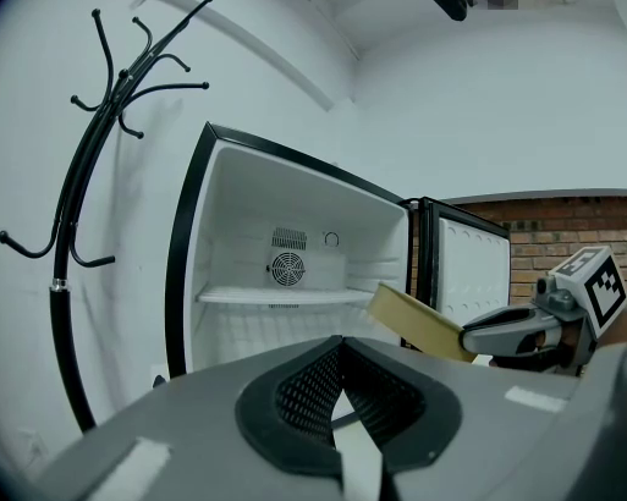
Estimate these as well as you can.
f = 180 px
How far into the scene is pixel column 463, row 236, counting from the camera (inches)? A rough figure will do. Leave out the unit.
14
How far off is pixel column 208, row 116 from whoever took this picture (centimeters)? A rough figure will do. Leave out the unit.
58
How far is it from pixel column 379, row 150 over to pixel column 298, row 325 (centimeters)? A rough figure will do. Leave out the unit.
101
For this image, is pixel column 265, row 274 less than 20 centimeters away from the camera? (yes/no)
No
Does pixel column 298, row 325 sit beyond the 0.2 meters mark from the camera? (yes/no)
Yes
